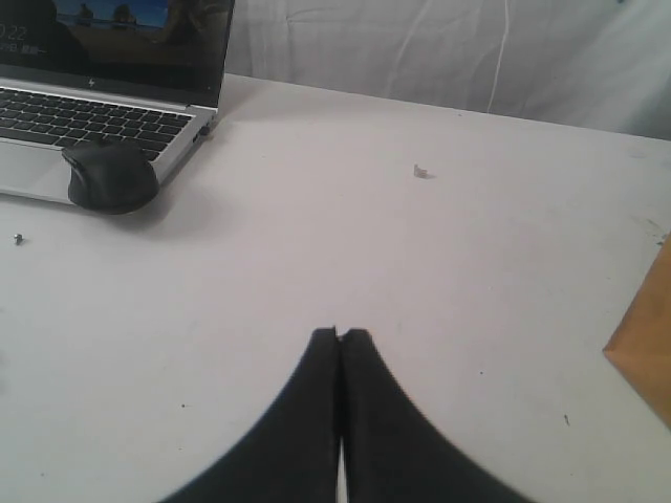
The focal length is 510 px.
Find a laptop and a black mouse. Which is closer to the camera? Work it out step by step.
Laptop: pixel (100, 100), depth: about 56.3 cm
Black mouse: pixel (110, 176), depth: about 40.8 cm
Depths: 40.8 < 56.3
Closer: black mouse
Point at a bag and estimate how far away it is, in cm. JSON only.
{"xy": [645, 347], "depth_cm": 32.8}
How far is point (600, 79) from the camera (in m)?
0.691
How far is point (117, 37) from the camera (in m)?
0.569
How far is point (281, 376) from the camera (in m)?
0.319
